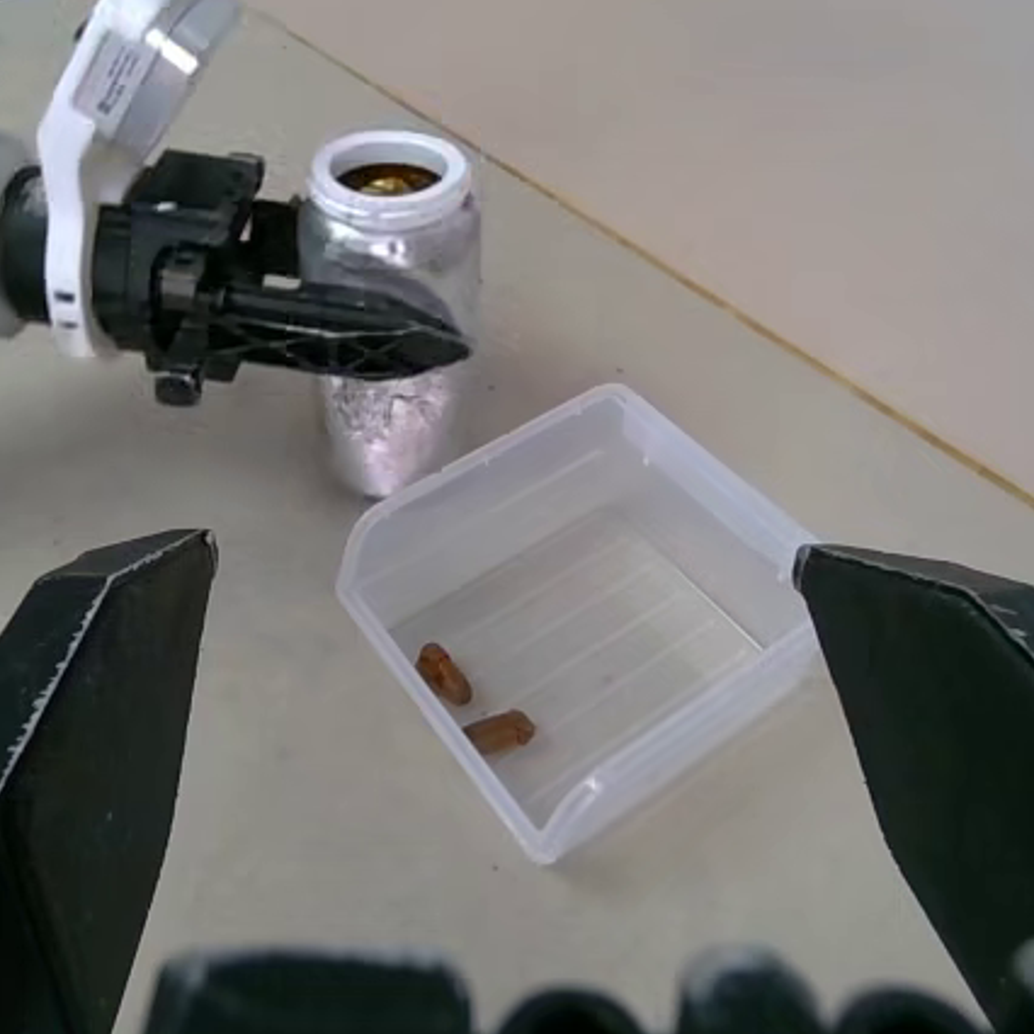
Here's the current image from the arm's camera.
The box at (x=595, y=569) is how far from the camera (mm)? Approximately 295 millimetres.
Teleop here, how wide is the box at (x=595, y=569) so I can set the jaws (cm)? Approximately 11.0 centimetres.
